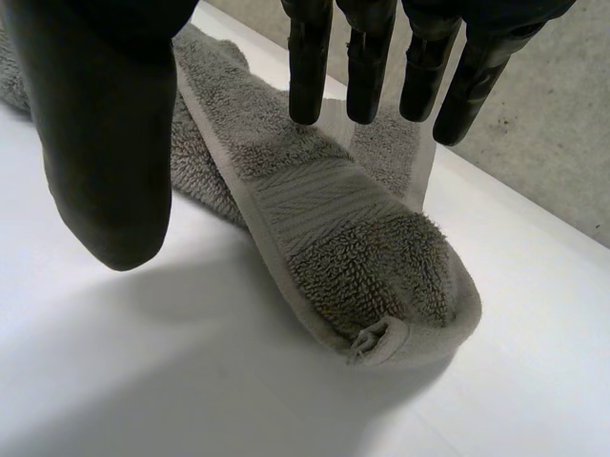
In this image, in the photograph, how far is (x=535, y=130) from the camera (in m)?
0.55

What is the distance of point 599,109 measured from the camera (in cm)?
50.0

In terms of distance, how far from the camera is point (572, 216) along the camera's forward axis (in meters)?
0.54

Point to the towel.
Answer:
(373, 258)

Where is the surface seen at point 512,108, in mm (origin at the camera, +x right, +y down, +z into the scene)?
(316, -177, 560)

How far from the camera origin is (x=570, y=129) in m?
0.52

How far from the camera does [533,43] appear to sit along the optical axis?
0.53 meters

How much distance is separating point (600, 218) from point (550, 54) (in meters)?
0.24

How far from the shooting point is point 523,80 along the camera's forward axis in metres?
0.55

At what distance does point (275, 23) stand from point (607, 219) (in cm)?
69.3

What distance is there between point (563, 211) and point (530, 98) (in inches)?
6.81

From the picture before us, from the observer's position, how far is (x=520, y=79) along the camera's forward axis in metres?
0.55

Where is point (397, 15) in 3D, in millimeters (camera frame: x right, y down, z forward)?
(164, -358, 635)

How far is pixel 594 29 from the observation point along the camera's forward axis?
490mm

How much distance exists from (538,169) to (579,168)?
50mm
